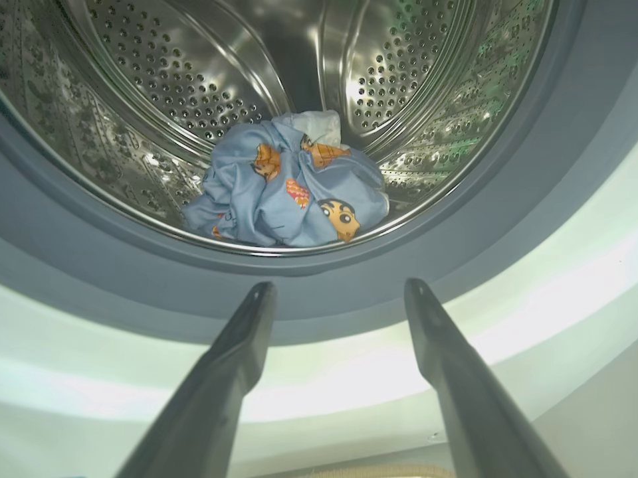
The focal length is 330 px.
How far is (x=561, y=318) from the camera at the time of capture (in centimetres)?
19.7

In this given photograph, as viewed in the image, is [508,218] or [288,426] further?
[288,426]

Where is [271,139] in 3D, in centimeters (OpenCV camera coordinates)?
(-3.7, -7.7, 25.5)

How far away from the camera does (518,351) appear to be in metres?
0.215

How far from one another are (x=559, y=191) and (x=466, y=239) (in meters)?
0.055

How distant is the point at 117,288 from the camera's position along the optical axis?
179 millimetres

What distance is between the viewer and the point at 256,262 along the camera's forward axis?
23.9 centimetres

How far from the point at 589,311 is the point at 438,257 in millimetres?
105

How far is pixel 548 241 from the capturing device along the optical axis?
0.165 metres

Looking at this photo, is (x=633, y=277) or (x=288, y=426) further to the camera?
(x=288, y=426)

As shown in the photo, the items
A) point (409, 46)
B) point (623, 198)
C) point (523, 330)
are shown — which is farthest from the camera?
point (409, 46)

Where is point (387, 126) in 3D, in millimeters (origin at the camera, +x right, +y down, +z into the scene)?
(99, -165, 467)

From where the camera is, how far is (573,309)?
19.2 centimetres

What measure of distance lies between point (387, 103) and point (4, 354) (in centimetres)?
46.1

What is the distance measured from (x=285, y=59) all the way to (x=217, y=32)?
0.278 ft

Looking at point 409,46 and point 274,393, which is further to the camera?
point 409,46

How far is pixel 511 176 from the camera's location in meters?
0.164

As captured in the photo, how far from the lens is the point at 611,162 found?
0.126m

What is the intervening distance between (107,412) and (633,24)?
329mm

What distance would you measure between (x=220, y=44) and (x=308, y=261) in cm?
32.6

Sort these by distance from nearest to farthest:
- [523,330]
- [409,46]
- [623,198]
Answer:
[623,198] < [523,330] < [409,46]

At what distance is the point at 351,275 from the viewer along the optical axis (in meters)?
0.216

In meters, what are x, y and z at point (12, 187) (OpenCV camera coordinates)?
(-0.148, -0.025, 0.161)
